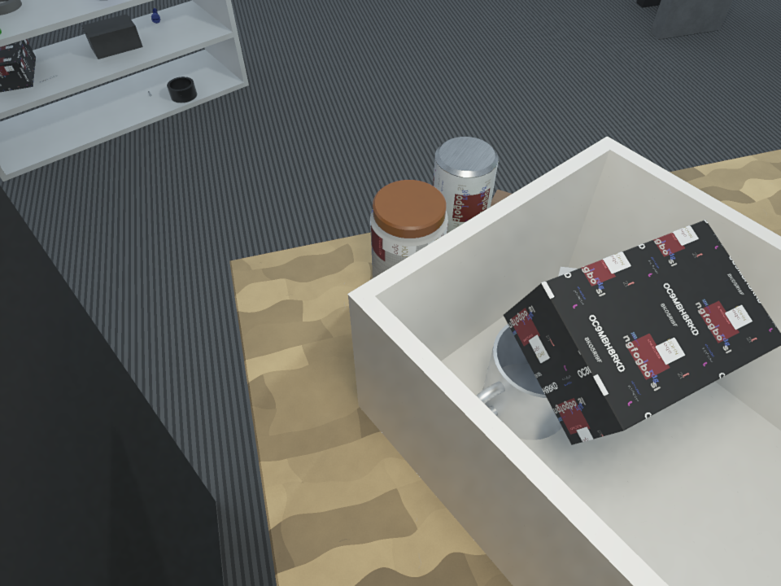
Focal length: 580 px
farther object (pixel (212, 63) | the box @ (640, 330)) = pixel (212, 63)
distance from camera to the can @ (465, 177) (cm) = 58.2
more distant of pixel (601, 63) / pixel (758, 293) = pixel (601, 63)
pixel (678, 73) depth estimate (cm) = 221.1
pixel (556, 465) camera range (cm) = 51.0
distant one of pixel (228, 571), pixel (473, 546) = pixel (228, 571)
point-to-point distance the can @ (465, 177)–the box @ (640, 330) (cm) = 25.6
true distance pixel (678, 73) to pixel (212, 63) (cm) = 179.9
